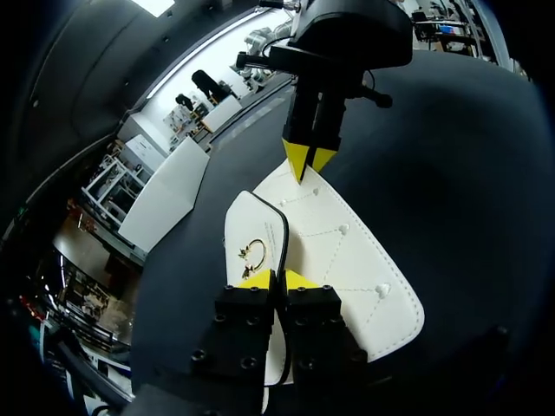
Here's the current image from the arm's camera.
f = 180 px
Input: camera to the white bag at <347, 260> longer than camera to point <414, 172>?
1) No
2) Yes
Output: 1
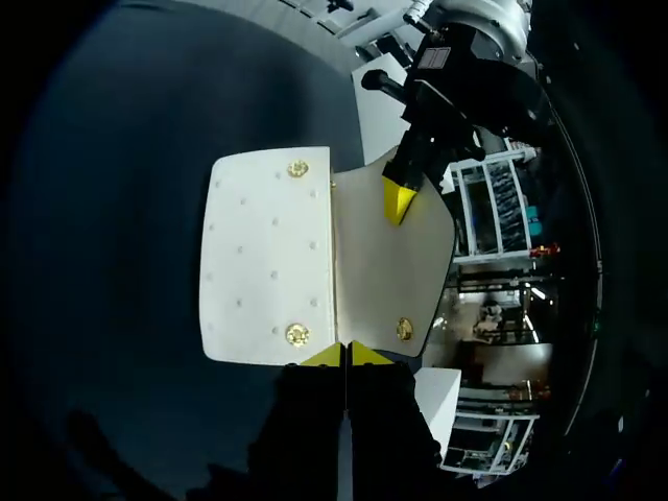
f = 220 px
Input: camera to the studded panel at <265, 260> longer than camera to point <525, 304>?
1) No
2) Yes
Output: 1
